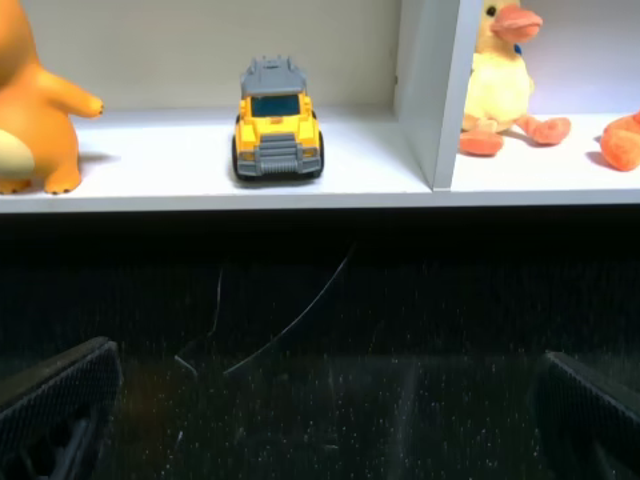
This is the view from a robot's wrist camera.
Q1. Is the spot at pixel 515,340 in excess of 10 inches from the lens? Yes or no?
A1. yes

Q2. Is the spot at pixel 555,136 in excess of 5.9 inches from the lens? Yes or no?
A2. yes

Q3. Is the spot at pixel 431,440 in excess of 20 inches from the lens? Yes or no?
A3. no

